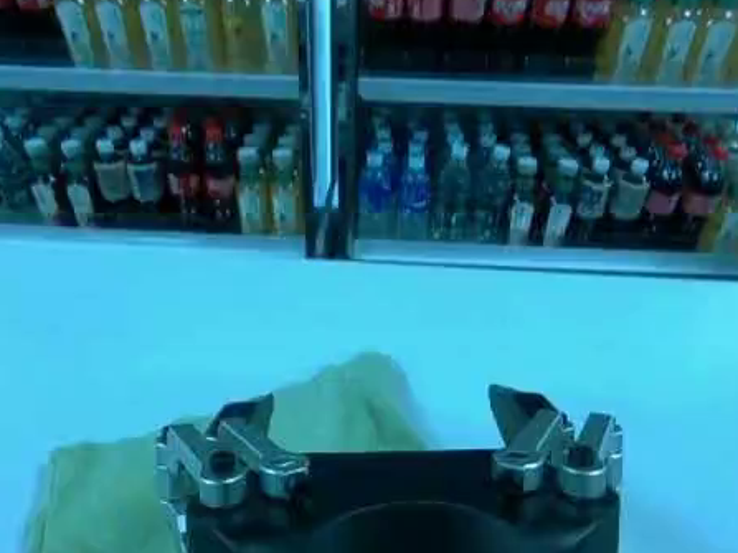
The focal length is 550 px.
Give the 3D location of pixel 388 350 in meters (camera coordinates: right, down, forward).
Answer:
(0.020, 0.075, 0.553)

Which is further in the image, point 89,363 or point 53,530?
point 89,363

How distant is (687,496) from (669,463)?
0.031 metres

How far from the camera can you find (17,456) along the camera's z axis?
436mm

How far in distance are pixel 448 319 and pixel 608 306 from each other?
19.3 centimetres

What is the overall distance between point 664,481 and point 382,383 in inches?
9.87

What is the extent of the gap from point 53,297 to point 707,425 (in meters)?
0.671

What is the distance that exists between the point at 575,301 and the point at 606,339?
0.211ft

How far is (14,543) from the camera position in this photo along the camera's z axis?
0.381 meters

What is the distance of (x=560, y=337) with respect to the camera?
0.583m

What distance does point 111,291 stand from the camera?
1.980 ft

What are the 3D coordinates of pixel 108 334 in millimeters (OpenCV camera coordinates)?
(-263, 58, 550)

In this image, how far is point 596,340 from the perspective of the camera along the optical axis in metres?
0.581

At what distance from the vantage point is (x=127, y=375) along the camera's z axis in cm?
50.9

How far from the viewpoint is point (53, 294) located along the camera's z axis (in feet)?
1.948

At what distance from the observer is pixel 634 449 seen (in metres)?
0.472

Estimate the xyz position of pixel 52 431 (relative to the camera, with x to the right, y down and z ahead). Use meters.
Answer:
(-0.267, 0.131, 0.456)

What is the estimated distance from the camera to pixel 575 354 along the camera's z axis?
563 mm

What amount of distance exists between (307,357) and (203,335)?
111mm

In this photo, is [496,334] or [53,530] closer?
[53,530]
